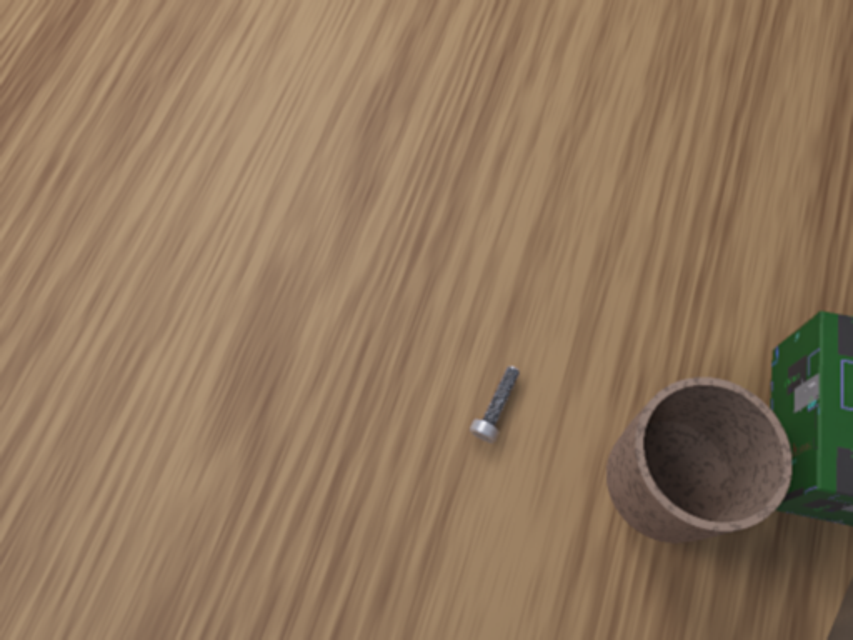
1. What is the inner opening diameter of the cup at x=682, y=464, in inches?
Approx. 1.8 inches
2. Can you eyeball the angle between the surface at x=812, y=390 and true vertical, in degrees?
Approx. 2°
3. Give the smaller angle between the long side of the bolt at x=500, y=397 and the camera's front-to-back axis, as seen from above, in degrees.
Approx. 27°
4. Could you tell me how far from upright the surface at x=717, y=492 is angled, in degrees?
Approx. 90°
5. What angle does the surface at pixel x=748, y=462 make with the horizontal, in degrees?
Approx. 88°
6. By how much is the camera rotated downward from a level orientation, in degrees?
Approx. 68°
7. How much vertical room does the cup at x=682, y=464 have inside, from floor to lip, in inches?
Approx. 1.8 inches
